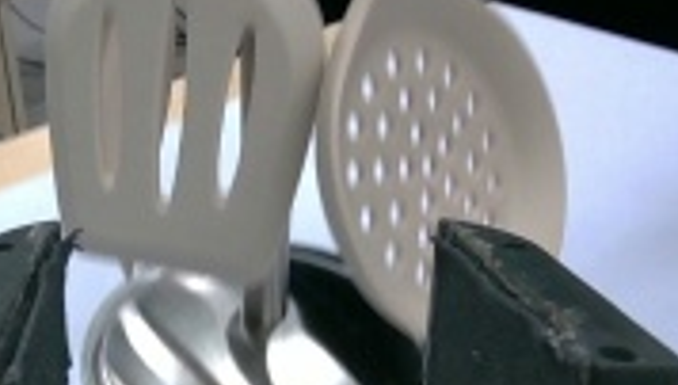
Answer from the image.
Which object has the greater depth, the spot at pixel (142,13) or the spot at pixel (28,169)?

spot at pixel (28,169)

How far does the spot at pixel (424,150) lie from the point of view of this shot? Answer in centimetres.

24.7

What is the depth value of the spot at pixel (485,192)? Answer in centimetres.

26.4

How far into the scene is the spot at pixel (253,74), counting from the camera? Answer in centimetres.

21.4

How far off is the spot at pixel (424,150) from the spot at pixel (238,261)? Answer in centimetres.

6.3

Determine whether the spot at pixel (81,120) is located at a distance greater than 10 centimetres from the camera. Return a boolean.

true

